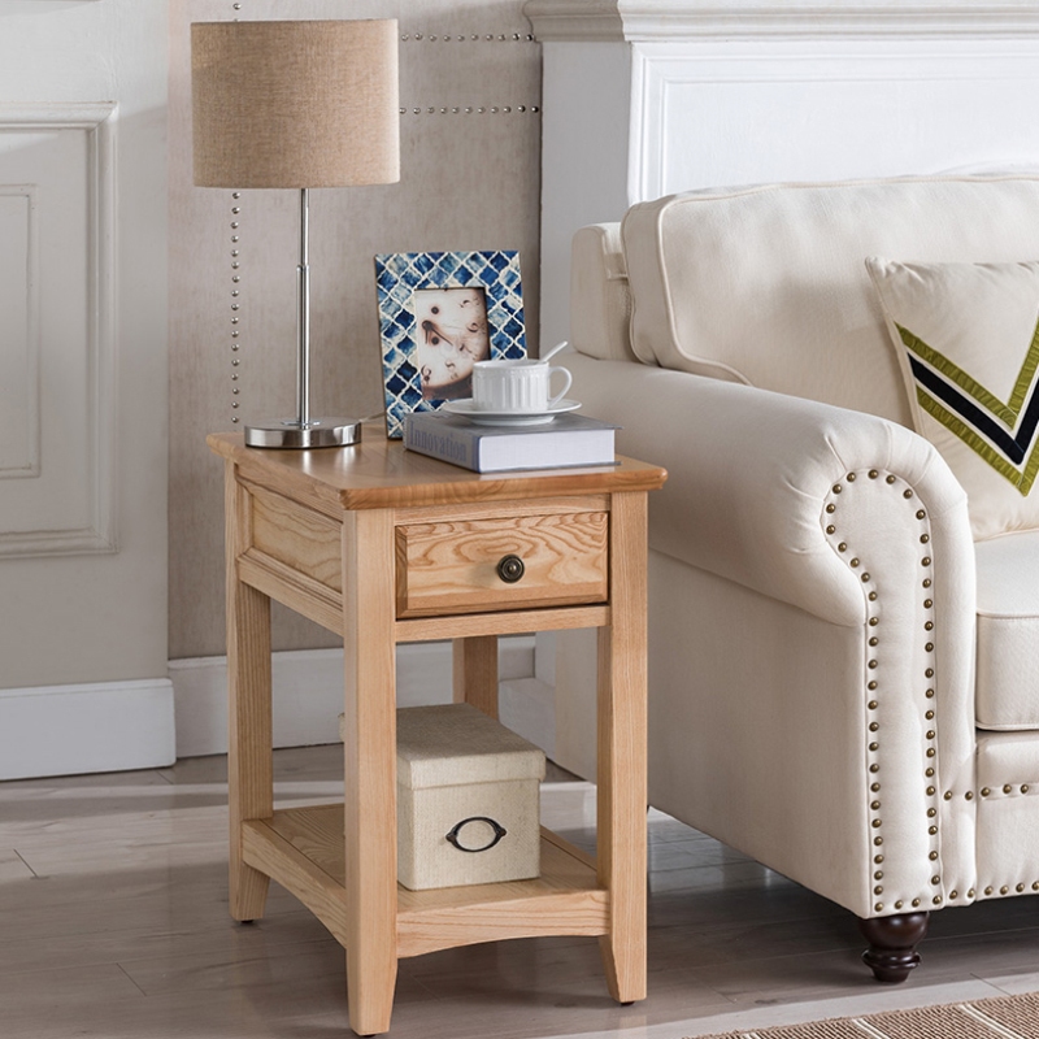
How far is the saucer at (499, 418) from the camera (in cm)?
453.8
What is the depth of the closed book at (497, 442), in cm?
449.6
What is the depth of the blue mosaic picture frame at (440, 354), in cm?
469.5
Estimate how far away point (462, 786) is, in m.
4.56
